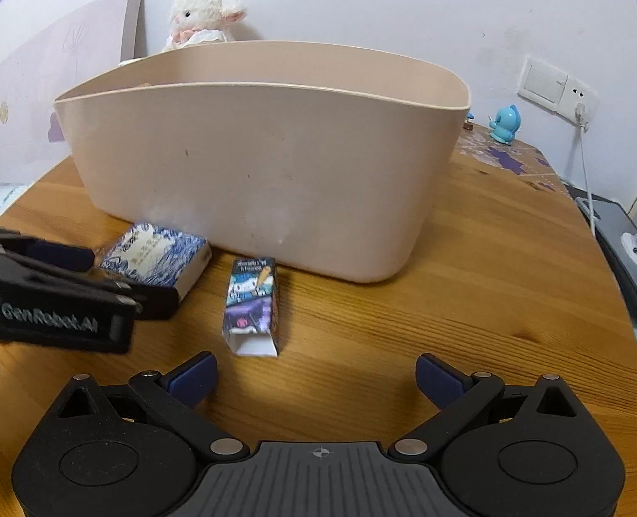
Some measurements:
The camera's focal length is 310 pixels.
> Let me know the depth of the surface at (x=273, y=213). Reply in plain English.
It's about 6.2 inches away.
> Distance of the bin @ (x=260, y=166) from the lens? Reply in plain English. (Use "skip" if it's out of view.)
It's about 5.4 inches away.
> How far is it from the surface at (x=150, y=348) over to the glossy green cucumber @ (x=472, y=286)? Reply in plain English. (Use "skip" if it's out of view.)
skip
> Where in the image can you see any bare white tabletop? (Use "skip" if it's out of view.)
skip
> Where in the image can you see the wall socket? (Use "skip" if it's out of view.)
(x=554, y=88)
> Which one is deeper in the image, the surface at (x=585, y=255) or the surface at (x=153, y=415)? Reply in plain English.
The surface at (x=585, y=255) lies farther out.
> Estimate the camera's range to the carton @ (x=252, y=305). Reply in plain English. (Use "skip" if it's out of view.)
Roughly 5.9 inches from the viewpoint.
